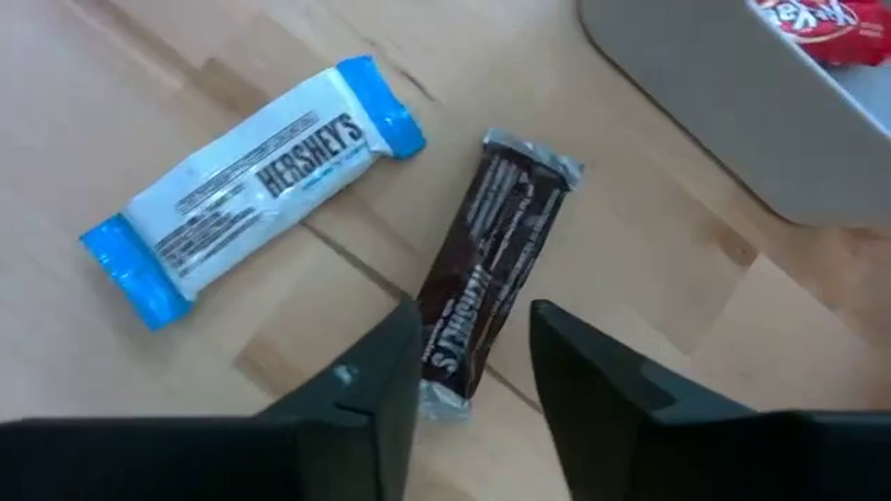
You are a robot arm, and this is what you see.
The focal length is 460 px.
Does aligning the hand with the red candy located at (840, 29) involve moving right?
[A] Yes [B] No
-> [A]
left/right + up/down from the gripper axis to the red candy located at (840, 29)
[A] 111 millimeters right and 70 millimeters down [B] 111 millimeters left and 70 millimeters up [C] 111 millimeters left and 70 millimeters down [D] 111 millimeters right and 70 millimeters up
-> [D]
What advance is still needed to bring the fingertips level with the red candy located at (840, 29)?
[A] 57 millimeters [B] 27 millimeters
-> [A]
